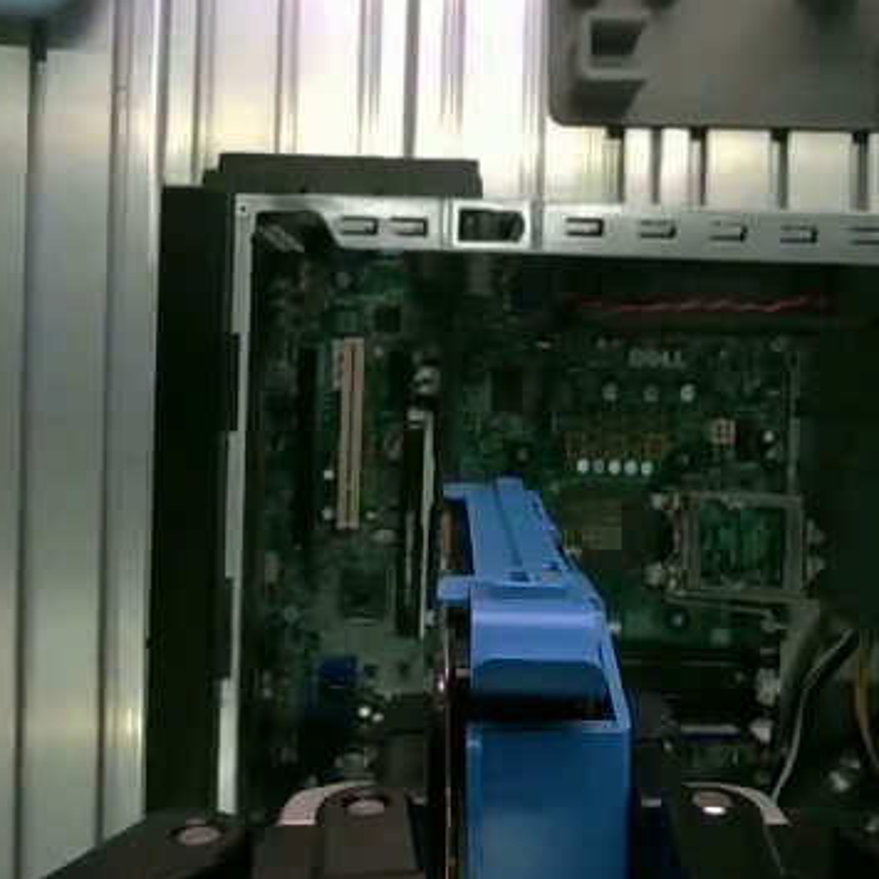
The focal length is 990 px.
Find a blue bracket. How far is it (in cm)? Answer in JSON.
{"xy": [548, 749], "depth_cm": 12.8}
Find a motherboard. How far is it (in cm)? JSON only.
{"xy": [642, 402], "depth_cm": 45.7}
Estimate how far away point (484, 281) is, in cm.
43.3
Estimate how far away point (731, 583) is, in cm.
45.5
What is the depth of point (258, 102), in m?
0.473
